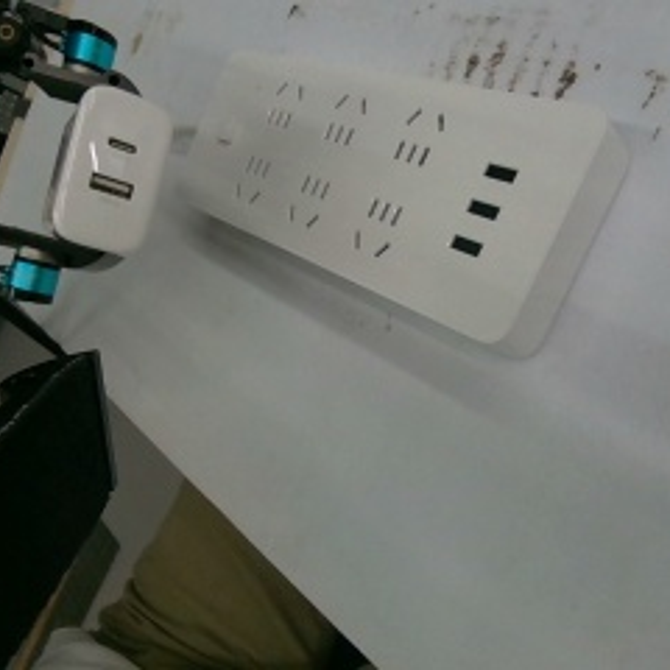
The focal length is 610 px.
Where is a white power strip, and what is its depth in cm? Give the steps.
Location: (428, 185)
Edges: (352, 276), (442, 84)
Size in the image = √((442 - 352)² + (276 - 84)²) = 212 px
True size ≈ 8.3 cm
Distance = focal length · true size / size in the image = 610 · 8.3 / 212 = 23.9 cm
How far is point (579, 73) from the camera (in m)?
0.23
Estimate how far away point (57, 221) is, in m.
0.17
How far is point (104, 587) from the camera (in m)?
1.48
